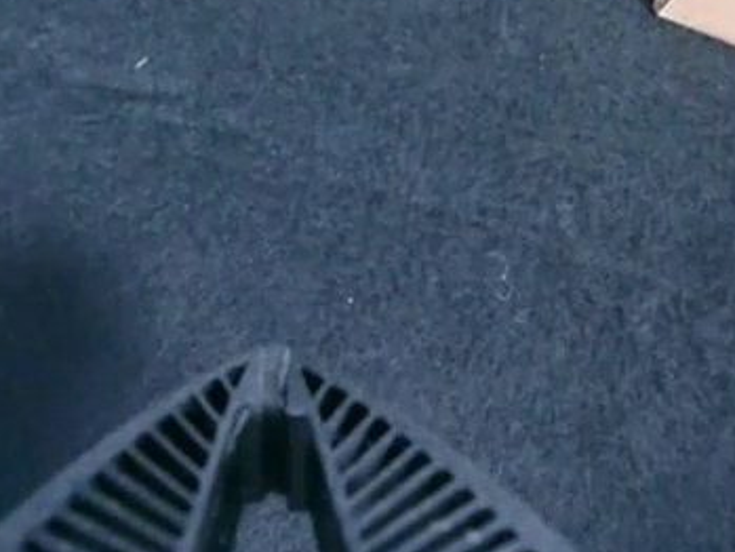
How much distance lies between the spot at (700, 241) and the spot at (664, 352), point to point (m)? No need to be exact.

0.03 meters.

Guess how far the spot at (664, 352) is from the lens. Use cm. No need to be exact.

18 centimeters.

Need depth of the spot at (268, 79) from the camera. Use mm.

180 millimeters.

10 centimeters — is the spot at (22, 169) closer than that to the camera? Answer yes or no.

No.

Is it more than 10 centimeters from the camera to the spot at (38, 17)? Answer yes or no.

Yes.

